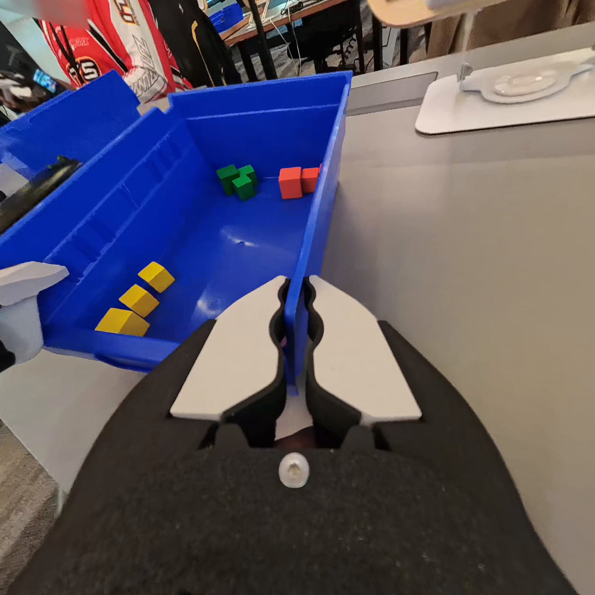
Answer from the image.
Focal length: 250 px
Of the surface at (x=378, y=29) and the surface at (x=96, y=326), the more remote from the camera is the surface at (x=378, y=29).
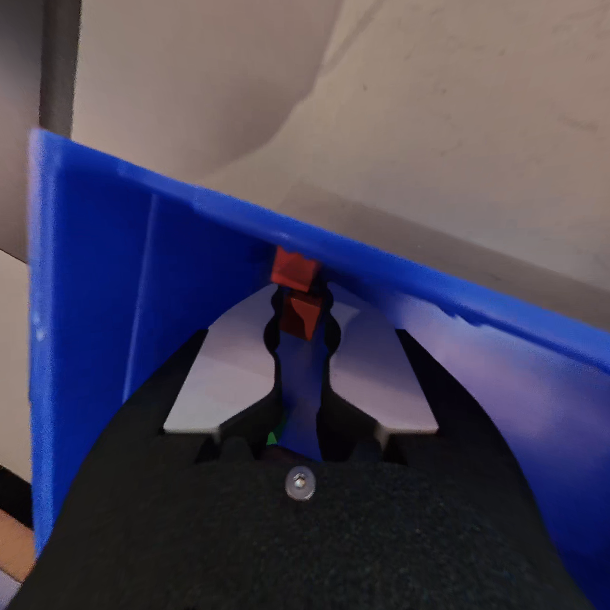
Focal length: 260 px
Of the surface at (x=89, y=141) and the surface at (x=569, y=200), the more remote from the camera is the surface at (x=89, y=141).
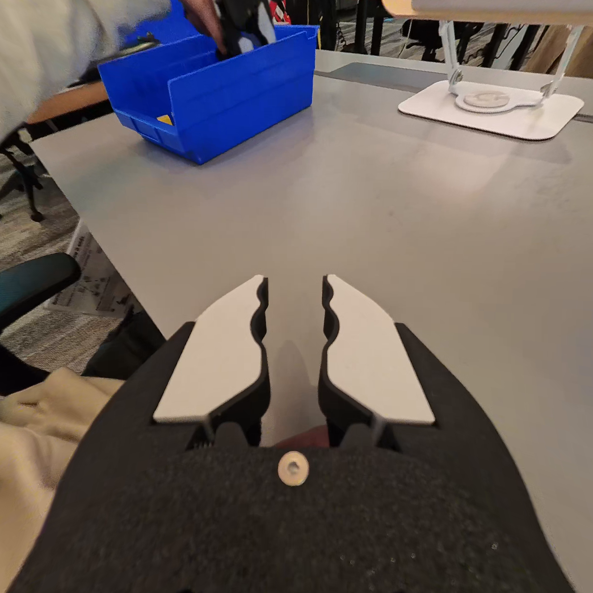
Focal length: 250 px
Of the surface at (x=547, y=398) and the surface at (x=290, y=264), the more remote from the camera is the surface at (x=290, y=264).
